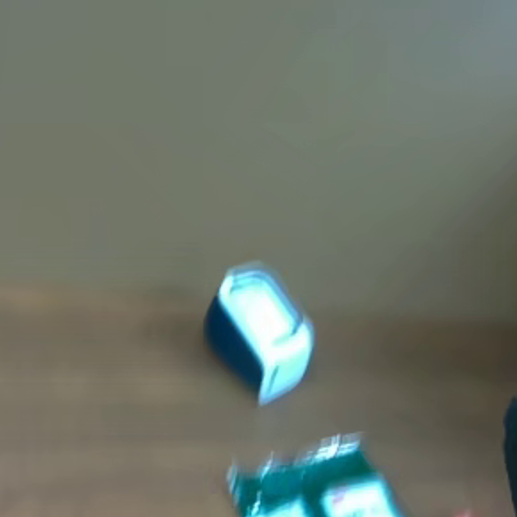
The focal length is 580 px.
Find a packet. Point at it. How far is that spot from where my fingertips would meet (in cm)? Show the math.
Where the fingertips would meet: pixel (198, 421), depth ≈ 9.5 cm
Packet: pixel (320, 494), depth ≈ 51.0 cm
Ahead = object depth - fingertip depth = 51.0 - 9.5 = 41.5 cm
Right of the fingertips ≈ 10.3 cm
Down from the fingertips ≈ 21.2 cm
Distance = sqrt(ahead^2 + right^2 + down^2) = sqrt(41.5^2 + 10.3^2 + 21.2^2) = 47.7 cm
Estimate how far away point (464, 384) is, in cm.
78.5
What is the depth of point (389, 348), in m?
0.810
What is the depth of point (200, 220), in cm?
70.8
